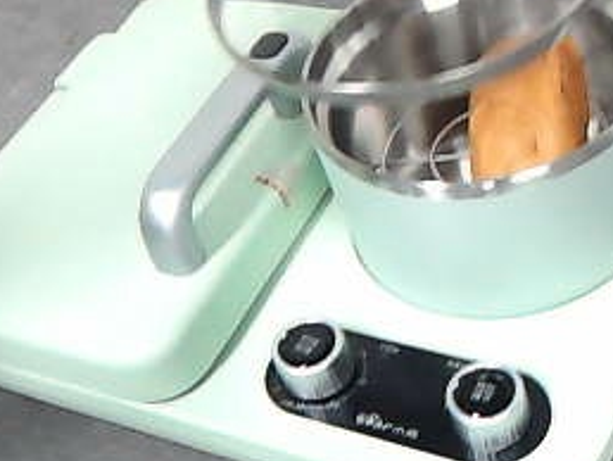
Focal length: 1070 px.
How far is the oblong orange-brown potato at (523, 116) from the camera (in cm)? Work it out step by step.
Real size ≈ 5.7 cm
Edge pixels: (468, 144), (587, 84)
Size in the image = √((587 − 468)² + (144 − 84)²) = 133 px
Distance from the camera = focal length × real size ÷ size in the image = 1070 × 5.7 ÷ 133 = 45.9 cm
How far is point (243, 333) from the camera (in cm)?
50.5
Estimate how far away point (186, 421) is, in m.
0.485
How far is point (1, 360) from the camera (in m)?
0.512
